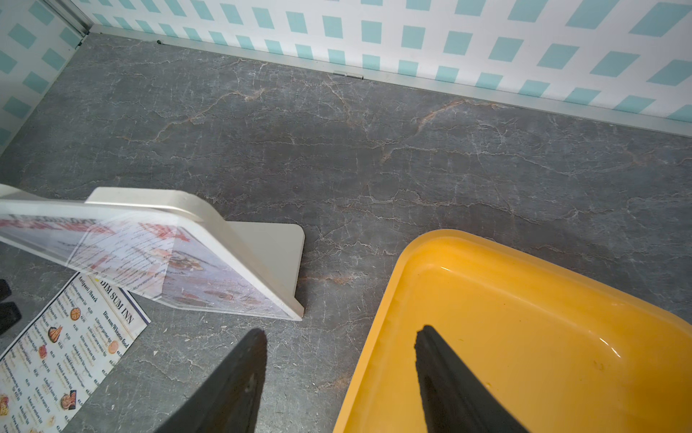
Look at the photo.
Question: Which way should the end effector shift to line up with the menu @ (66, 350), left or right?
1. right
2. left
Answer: 2.

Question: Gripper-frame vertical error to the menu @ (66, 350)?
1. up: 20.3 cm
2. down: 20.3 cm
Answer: 2.

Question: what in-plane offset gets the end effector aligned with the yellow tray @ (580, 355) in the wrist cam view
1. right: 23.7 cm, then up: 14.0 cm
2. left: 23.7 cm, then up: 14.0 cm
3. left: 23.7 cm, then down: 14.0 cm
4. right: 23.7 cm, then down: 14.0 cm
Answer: 4.

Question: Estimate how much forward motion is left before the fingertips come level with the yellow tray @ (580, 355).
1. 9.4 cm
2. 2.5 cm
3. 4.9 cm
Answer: 1.

